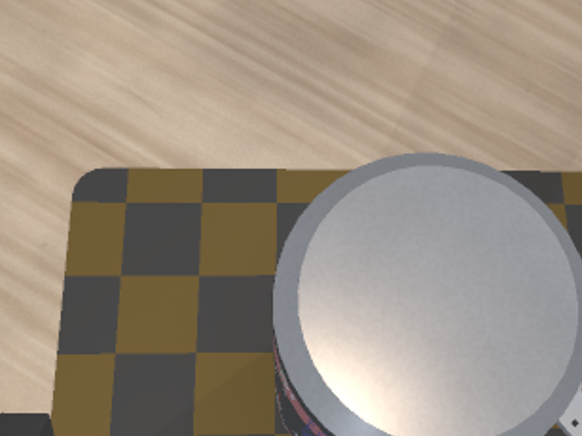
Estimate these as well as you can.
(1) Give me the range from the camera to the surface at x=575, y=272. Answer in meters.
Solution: 0.129
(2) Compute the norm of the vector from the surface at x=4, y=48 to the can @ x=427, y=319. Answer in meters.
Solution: 0.218
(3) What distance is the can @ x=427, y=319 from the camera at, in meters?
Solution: 0.125
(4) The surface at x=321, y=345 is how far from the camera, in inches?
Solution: 4.9
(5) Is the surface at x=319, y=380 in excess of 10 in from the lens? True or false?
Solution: False
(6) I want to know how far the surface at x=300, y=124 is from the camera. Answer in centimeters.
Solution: 28.1
